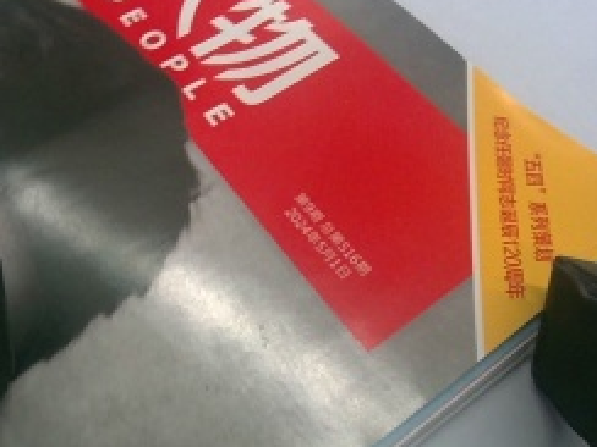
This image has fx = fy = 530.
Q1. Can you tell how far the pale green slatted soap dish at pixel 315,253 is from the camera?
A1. not found

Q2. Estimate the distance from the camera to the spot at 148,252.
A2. ~0.094 m

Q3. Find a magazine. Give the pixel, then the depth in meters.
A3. 221,316, 0.090 m

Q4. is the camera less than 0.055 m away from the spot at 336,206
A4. no

